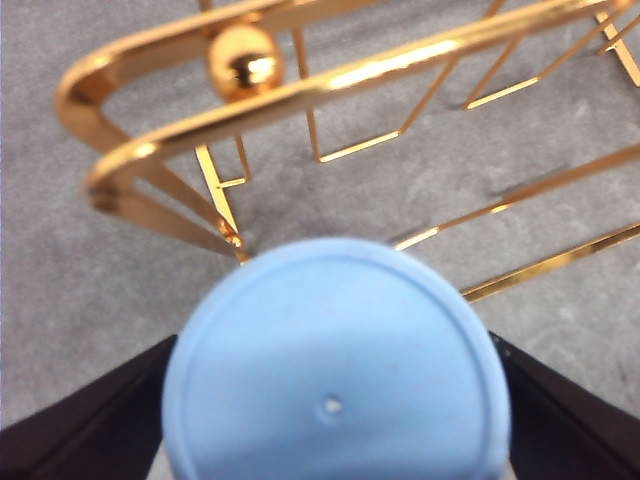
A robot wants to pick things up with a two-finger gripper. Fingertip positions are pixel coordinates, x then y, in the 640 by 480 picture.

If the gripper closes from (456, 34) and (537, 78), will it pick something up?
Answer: No

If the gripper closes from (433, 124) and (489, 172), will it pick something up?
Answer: No

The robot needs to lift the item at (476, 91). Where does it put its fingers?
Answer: [[456, 76], [497, 105]]

